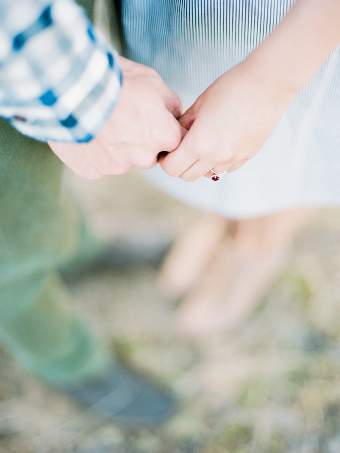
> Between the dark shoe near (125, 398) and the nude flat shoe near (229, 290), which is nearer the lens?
the dark shoe
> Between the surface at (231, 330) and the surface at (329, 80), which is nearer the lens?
the surface at (329, 80)
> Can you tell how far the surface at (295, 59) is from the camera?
436 millimeters
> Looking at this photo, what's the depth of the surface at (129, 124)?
434 millimeters
